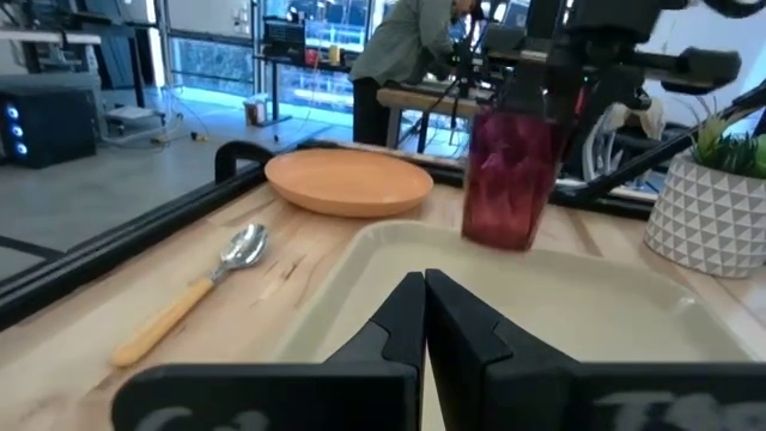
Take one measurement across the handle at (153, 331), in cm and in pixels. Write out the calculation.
Real span ≈ 9.6 cm
Edge pixels: (115, 365), (211, 281)
Apparent span = √((211 - 115)² + (365 - 281)²) = 128 px
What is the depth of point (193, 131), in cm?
392.1
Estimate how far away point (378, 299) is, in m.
0.357
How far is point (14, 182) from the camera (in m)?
2.477
